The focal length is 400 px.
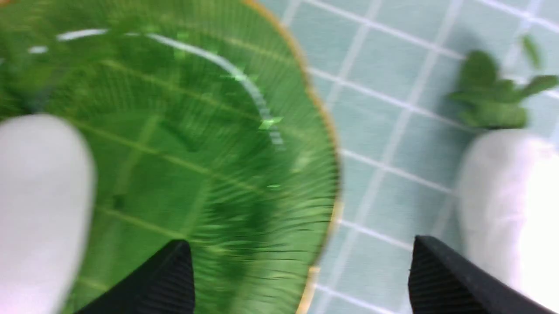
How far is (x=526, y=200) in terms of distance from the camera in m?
0.200

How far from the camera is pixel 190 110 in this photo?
237mm

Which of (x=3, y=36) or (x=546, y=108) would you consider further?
(x=546, y=108)

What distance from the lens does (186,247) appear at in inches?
4.38

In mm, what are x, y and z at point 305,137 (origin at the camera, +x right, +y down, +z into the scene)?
(10, -15, 231)

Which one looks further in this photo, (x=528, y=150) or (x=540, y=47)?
(x=540, y=47)

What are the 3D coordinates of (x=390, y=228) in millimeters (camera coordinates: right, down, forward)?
(62, 39, 240)

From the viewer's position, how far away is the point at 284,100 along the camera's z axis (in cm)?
23.1

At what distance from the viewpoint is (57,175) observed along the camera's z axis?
0.616 feet

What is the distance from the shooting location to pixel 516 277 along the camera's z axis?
201 mm

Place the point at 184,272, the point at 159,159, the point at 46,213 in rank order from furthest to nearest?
the point at 159,159 > the point at 46,213 > the point at 184,272

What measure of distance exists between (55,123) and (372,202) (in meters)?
0.176

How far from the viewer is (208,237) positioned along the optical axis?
0.232 metres

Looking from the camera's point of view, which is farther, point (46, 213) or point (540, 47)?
point (540, 47)

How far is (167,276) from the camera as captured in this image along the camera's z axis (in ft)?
0.317

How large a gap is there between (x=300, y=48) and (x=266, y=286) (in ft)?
0.473

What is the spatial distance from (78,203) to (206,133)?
80 millimetres

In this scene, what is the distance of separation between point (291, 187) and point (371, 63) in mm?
93

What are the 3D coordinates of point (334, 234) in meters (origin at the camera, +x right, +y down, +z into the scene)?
(0.028, 0.043, 0.238)

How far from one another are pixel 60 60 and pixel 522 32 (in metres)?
0.278

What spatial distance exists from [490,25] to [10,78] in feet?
0.930

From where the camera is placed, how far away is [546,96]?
0.251m

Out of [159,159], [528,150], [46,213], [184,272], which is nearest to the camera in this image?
[184,272]
